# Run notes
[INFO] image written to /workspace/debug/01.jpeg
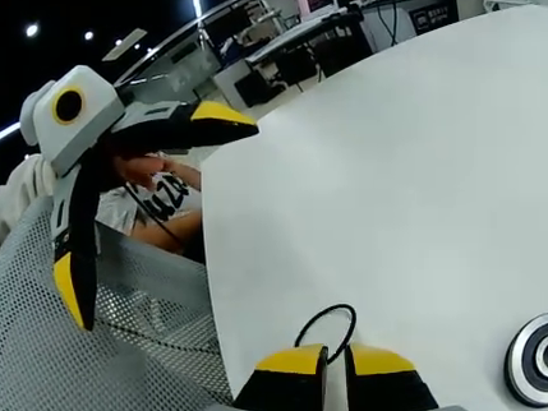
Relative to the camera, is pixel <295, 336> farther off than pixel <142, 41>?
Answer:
No
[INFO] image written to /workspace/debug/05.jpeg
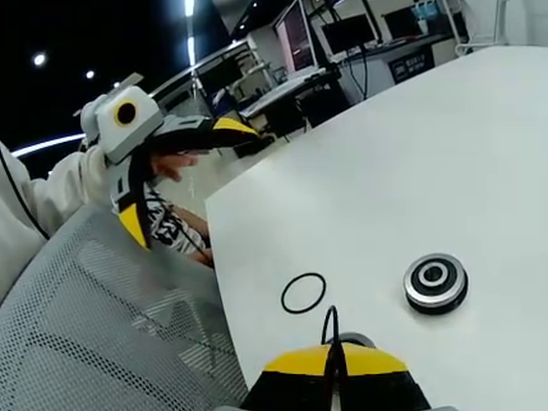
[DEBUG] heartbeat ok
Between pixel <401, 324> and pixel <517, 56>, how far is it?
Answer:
Approximately 0.883 metres.
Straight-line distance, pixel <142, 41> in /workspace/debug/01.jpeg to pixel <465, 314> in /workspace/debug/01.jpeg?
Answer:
Approximately 5.939 metres.
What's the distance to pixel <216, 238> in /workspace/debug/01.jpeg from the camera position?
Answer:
The camera is 0.282 metres from pixel <216, 238> in /workspace/debug/01.jpeg.
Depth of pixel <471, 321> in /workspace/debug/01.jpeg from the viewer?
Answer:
Somewhere near 0.096 metres.
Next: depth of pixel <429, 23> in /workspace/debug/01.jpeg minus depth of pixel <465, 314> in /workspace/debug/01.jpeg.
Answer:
Just about 1.346 metres.
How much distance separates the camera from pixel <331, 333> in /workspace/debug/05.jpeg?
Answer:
0.177 metres.
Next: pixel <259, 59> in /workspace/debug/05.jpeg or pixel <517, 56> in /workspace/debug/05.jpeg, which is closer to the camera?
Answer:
That's pixel <517, 56> in /workspace/debug/05.jpeg.
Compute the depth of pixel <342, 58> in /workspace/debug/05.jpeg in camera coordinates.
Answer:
Pixel <342, 58> in /workspace/debug/05.jpeg sits about 2.408 metres away.
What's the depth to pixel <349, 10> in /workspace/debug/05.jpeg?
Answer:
It's about 3.570 metres away.
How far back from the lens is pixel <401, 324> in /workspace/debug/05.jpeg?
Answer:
Pixel <401, 324> in /workspace/debug/05.jpeg sits about 0.150 metres away.
